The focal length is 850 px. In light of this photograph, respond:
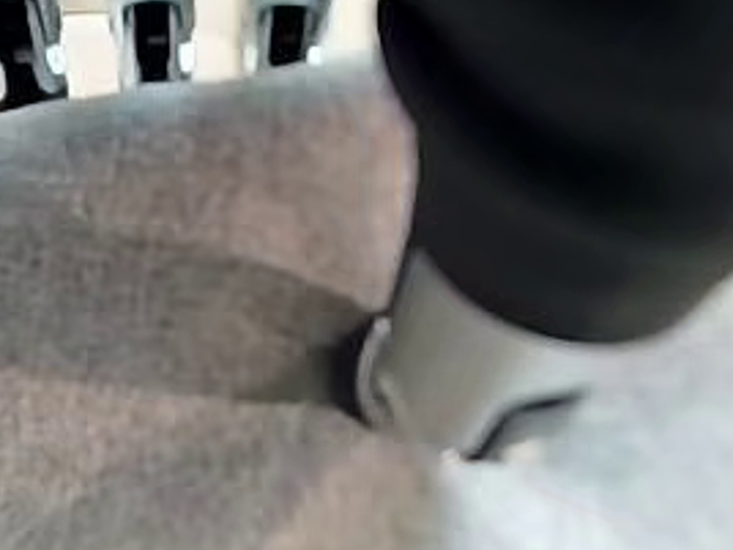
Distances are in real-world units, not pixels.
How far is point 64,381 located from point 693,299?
7.6 cm

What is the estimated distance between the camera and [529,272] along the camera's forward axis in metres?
0.08

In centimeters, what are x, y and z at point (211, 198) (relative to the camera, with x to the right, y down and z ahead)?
(-2.2, -1.1, 11.6)

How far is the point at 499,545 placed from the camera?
11.5 cm

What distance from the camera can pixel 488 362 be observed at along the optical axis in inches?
3.76

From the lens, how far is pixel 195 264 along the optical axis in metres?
0.12

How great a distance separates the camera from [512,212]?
73 mm

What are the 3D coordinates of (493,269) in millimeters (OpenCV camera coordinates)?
(12, -1, 81)

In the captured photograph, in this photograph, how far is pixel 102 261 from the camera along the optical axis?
0.370 feet

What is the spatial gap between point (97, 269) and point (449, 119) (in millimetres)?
62

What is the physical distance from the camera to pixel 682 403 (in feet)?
0.39

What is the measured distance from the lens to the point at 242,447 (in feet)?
0.37

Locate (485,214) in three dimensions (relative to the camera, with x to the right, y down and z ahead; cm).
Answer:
(1.0, -0.5, 7.5)

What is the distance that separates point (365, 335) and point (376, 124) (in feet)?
0.10

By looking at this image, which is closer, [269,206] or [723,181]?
[723,181]

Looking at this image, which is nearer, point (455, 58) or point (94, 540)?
point (455, 58)

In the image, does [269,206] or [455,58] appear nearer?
[455,58]

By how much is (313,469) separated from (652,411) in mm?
46

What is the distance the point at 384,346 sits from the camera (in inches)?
4.15

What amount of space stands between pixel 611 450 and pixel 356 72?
62 millimetres

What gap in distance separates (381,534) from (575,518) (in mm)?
26
